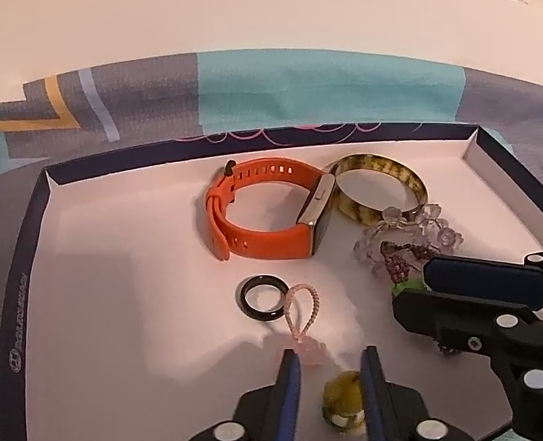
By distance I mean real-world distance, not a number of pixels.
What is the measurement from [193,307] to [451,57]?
343mm

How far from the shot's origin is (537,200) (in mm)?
209

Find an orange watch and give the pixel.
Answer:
(264, 225)

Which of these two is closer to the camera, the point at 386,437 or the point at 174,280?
the point at 386,437

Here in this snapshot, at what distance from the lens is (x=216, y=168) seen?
8.75 inches

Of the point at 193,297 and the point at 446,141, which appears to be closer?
the point at 193,297

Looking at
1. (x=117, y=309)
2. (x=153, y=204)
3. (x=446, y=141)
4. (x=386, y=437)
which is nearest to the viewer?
(x=386, y=437)

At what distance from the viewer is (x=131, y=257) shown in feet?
0.597

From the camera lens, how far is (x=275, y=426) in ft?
0.249

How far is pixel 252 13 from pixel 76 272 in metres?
0.231

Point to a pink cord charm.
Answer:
(304, 322)

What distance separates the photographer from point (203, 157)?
0.217 metres

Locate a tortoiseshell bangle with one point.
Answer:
(380, 188)

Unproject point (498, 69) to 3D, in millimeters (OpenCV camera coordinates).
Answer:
(246, -181, 345)

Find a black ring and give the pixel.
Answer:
[261, 298]

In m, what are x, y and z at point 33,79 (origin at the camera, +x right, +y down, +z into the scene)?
(-0.203, -0.122, 0.254)

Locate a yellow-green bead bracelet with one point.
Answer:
(344, 402)

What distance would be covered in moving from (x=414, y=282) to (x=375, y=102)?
0.210m

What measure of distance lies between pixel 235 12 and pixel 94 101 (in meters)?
0.130

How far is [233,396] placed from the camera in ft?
0.437

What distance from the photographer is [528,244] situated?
205 millimetres

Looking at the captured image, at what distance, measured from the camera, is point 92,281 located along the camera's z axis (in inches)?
6.69
